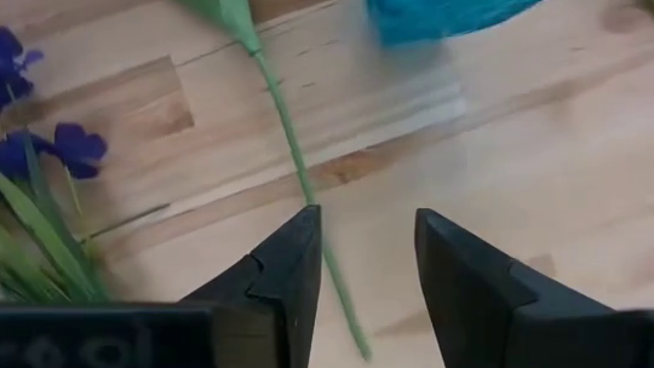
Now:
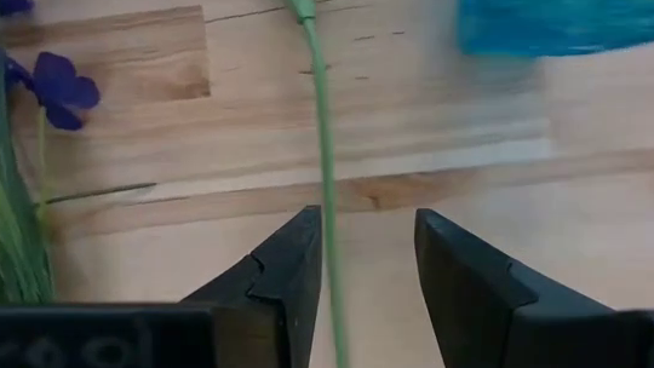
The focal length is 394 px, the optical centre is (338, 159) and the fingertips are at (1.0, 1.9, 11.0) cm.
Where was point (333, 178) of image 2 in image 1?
[305, 167]
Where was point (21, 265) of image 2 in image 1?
[88, 290]
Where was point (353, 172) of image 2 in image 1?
[318, 159]
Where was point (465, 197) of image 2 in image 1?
[410, 157]
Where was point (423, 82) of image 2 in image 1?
[356, 77]
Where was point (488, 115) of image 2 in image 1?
[413, 91]
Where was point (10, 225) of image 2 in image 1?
[71, 261]
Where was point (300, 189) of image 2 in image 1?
[282, 181]
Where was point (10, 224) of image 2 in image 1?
[71, 260]
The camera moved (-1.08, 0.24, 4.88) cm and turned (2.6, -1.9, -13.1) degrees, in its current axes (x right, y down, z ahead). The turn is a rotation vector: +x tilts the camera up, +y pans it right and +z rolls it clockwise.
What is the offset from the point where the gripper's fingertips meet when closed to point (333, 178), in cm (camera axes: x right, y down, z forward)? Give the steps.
Match in image 1: (305, 167)
Lens distortion: small
With the camera's turn undone = (305, 167) rotated by (-2.6, 1.9, 13.1) degrees = (315, 179)
Parallax in x = 315 − 333 = -18 px
Pixels from centre = 315 − 338 = -23 px
Depth = (focal length × move right − pixels from centre × move ahead) / parallax = (394 × (-1.08) − (-23) × 4.88) / (-18) = (-425.52 − (-112.24)) / (-18) = -313.28 / (-18) = 17.4 cm
Right of the camera = (x − centre x) × depth / focal length = (333 − 338) × 17.4 / 394 = -0.2 cm
Down from the camera = (y − centre y) × depth / focal length = (178 − 159) × 17.4 / 394 = 0.8 cm
From the fingertips = (right, down, depth) − fingertips = (-0.2, 0.8, 17.4) − (1.0, 1.9, 11.0) = (-1.2, -1.1, 6.4) cm
Is that point where the fingertips would close? no
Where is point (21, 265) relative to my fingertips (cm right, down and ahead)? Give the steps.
Match in image 1: (88, 290)
Lens distortion: small
With the camera's turn undone = (88, 290) rotated by (-2.6, 1.9, 13.1) degrees = (78, 248)
Parallax in x = 78 − 21 = 57 px
Pixels from centre = 78 − 338 = -260 px
Depth = (focal length × move right − pixels from centre × move ahead) / parallax = (394 × (-1.08) − (-260) × 4.88) / 57 = (-425.52 − (-1268.8)) / 57 = 843.28 / 57 = 14.8 cm
Right of the camera ≈ -12.1 cm
Down from the camera ≈ 4.1 cm
From the fingertips = (right, down, depth) − fingertips = (-12.1, 4.1, 14.8) − (1.0, 1.9, 11.0) = (-13.1, 2.2, 3.8) cm
Is that point where the fingertips would close? no
